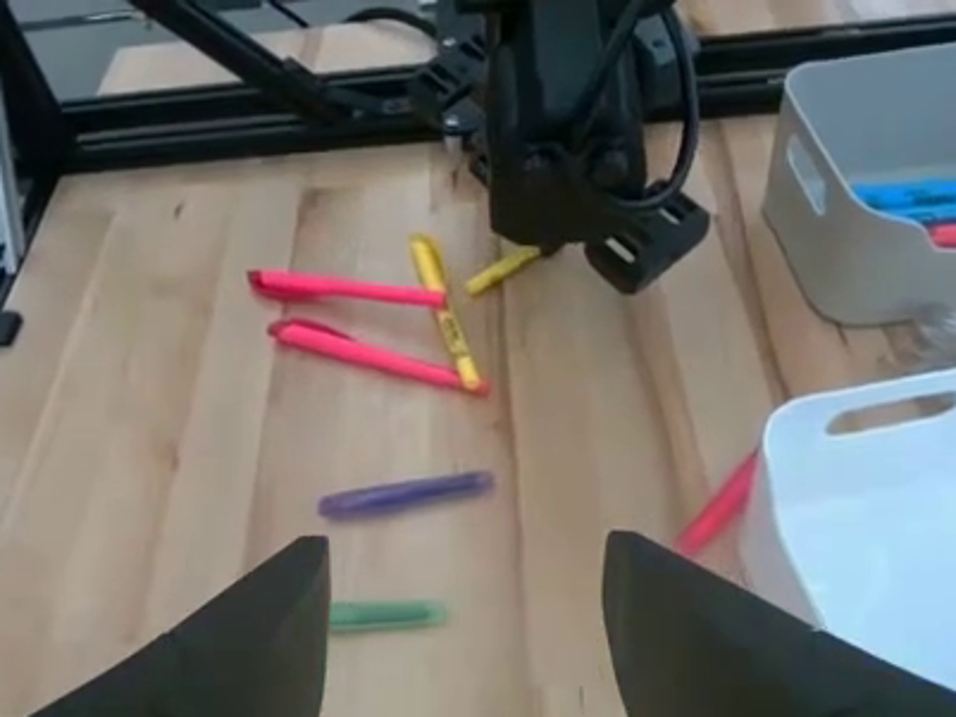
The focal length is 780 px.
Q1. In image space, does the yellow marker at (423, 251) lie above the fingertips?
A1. yes

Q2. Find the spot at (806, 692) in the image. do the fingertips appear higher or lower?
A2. higher

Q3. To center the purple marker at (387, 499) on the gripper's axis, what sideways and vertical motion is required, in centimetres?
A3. left: 1.6 centimetres; down: 11.4 centimetres

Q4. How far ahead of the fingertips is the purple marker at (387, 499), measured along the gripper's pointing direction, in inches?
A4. 10.3 inches

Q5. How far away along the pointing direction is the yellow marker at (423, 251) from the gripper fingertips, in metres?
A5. 0.402 metres

